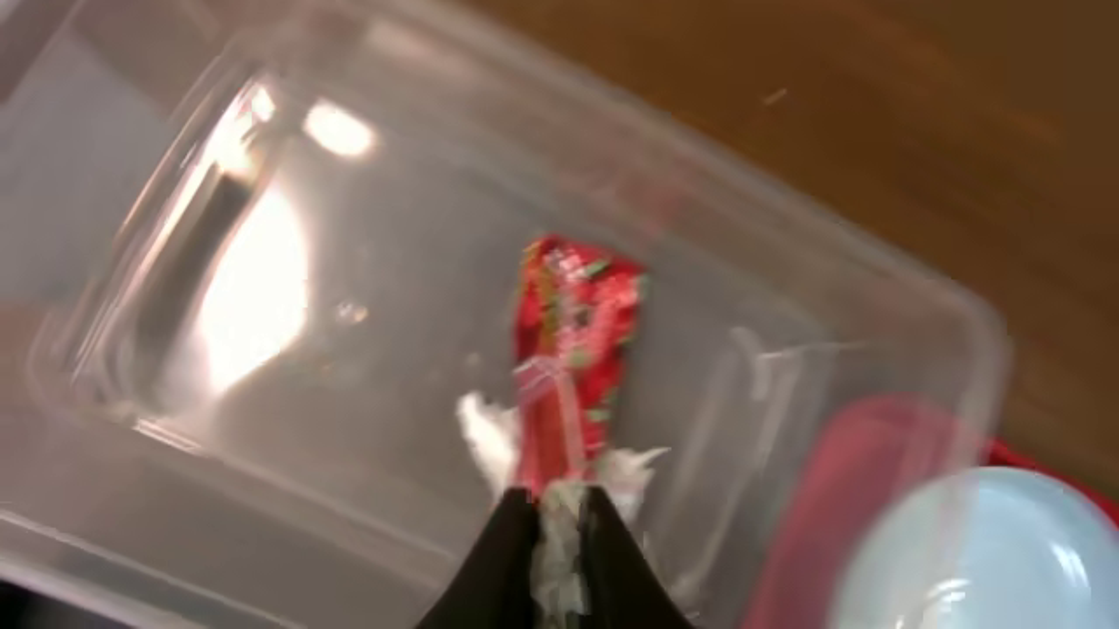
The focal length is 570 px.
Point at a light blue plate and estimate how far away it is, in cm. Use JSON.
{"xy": [1032, 579], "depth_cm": 30.3}
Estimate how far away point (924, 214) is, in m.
0.32
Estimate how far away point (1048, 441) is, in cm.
32.0
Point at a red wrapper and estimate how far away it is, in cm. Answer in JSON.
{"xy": [581, 282], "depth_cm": 25.4}
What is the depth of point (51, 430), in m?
0.23
